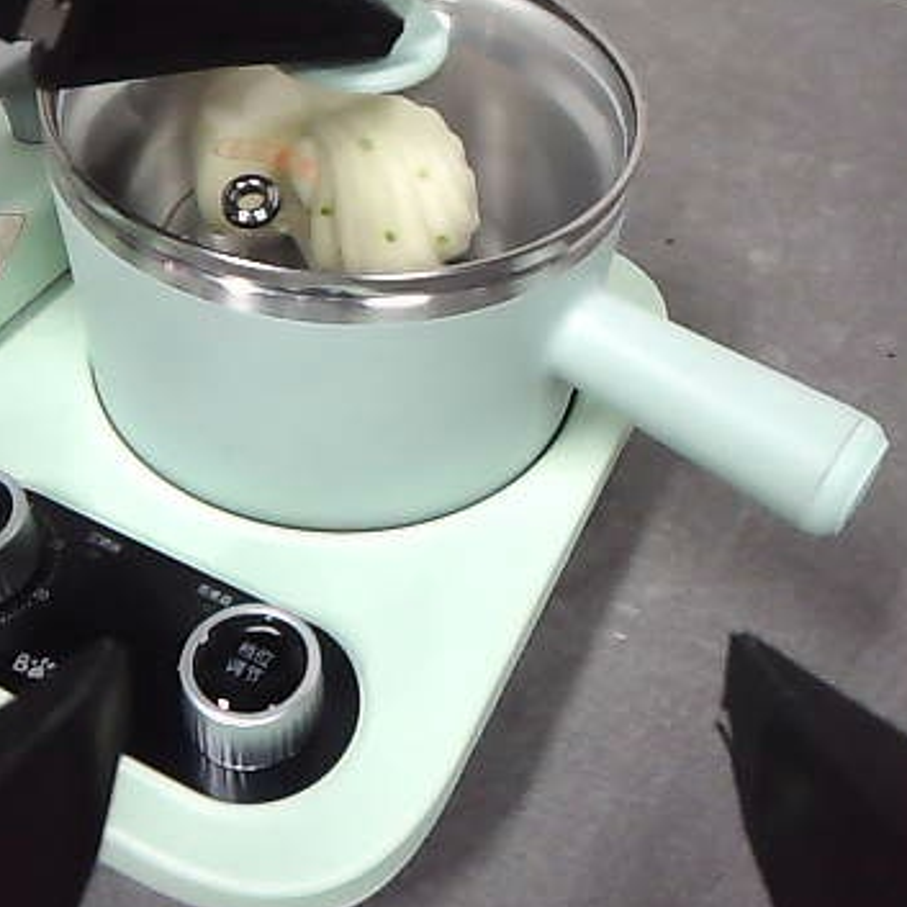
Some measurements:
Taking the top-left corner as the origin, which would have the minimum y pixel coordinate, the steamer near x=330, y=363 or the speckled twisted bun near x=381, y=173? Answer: the speckled twisted bun
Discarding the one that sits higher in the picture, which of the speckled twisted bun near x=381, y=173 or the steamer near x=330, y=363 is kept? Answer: the steamer
